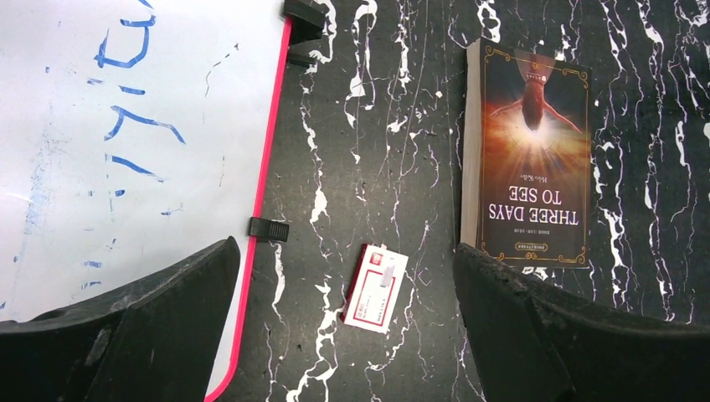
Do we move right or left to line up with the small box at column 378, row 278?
right
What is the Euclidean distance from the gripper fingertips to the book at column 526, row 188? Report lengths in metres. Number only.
0.264
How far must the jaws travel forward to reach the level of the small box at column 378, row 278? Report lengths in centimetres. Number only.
6.6
